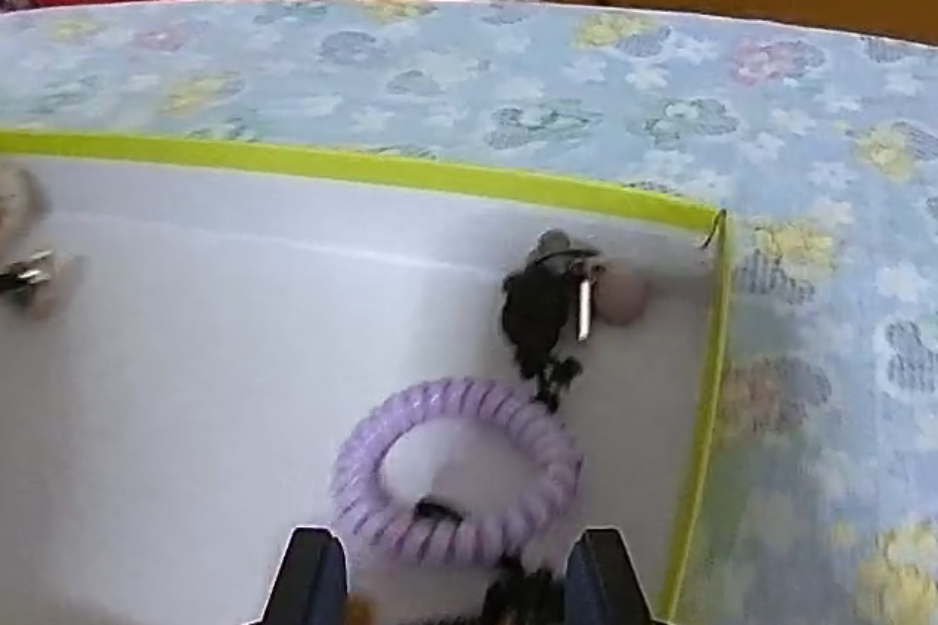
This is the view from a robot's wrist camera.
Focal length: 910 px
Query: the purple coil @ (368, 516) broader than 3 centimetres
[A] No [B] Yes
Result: B
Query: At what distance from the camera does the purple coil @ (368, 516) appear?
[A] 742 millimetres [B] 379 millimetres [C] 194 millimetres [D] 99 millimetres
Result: C
